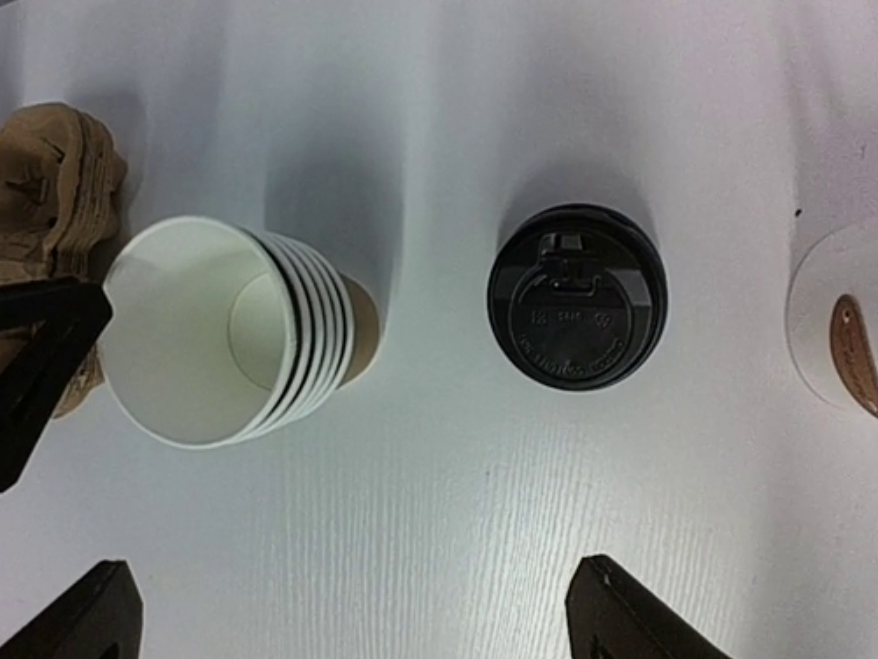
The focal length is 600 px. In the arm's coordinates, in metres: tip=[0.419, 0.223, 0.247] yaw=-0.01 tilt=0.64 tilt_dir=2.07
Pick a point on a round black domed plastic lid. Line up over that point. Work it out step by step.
Round black domed plastic lid: at (577, 279)
Where the gripper would land: (507, 418)
Offset right in the picture ≈ 0.040 m
Offset up in the picture ≈ 0.070 m
Picture right, in the arm's axes = (cos(yaw), sin(yaw)) = (cos(-0.01), sin(-0.01)) = (1.000, -0.010)
Picture up, in the arm's axes = (-sin(yaw), cos(yaw)) = (0.010, 1.000)
Move = offset right × picture right + offset up × picture up = 0.040 × (1.000, -0.010) + 0.070 × (0.010, 1.000) = (0.041, 0.070) m
Goal = tip + move = (0.419, 0.223) + (0.041, 0.070) = (0.460, 0.293) m
Distance to move = √(0.041² + 0.070²) = 0.081 m
Lined up before moving (within 0.02 m)? 0.081 ≥ 0.02, so no
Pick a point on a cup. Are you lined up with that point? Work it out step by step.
Cup: at (181, 358)
Where the gripper would land: (507, 418)
Offset right in the picture ≈ -0.124 m
Offset up in the picture ≈ 0.038 m
Picture right, in the arm's axes = (cos(yaw), sin(yaw)) = (cos(-0.01), sin(-0.01)) = (1.000, -0.010)
Picture up, in the arm's axes = (-sin(yaw), cos(yaw)) = (0.010, 1.000)
Move = offset right × picture right + offset up × picture up = -0.124 × (1.000, -0.010) + 0.038 × (0.010, 1.000) = (-0.124, 0.039) m
Goal = tip + move = (0.419, 0.223) + (-0.124, 0.039) = (0.295, 0.262) m
Distance to move = √((-0.124)² + 0.039²) = 0.130 m
Lined up (within 0.02 m)? 0.130 ≥ 0.02, so no
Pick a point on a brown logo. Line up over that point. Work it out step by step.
Brown logo: at (850, 349)
Where the gripper would land: (507, 418)
Offset right in the picture ≈ 0.164 m
Offset up in the picture ≈ 0.033 m
Picture right, in the arm's axes = (cos(yaw), sin(yaw)) = (cos(-0.01), sin(-0.01)) = (1.000, -0.010)
Picture up, in the arm's axes = (-sin(yaw), cos(yaw)) = (0.010, 1.000)
Move = offset right × picture right + offset up × picture up = 0.164 × (1.000, -0.010) + 0.033 × (0.010, 1.000) = (0.164, 0.031) m
Goal = tip + move = (0.419, 0.223) + (0.164, 0.031) = (0.583, 0.254) m
Distance to move = √(0.164² + 0.031²) = 0.167 m
Lined up before moving (within 0.02 m)? 0.167 ≥ 0.02, so no
